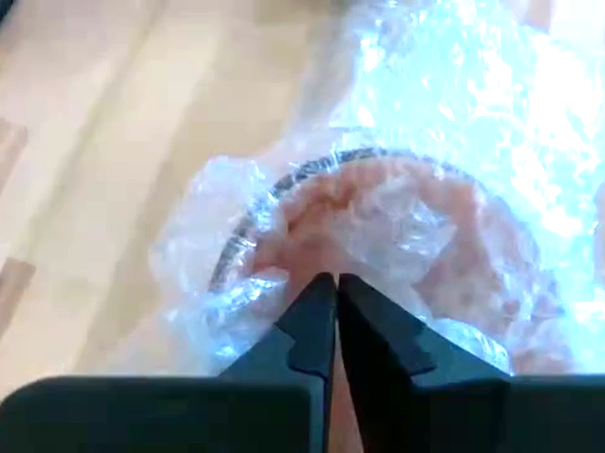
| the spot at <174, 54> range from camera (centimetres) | 20 |
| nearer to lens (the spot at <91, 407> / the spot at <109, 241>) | spot at <91, 407> |
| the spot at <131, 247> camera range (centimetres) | 18 |
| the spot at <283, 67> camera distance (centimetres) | 20 |
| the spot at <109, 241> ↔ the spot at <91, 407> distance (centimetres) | 16 |
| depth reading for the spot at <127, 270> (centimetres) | 18 |
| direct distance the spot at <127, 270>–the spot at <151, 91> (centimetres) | 8 |
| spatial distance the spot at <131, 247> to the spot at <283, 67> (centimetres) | 11 |
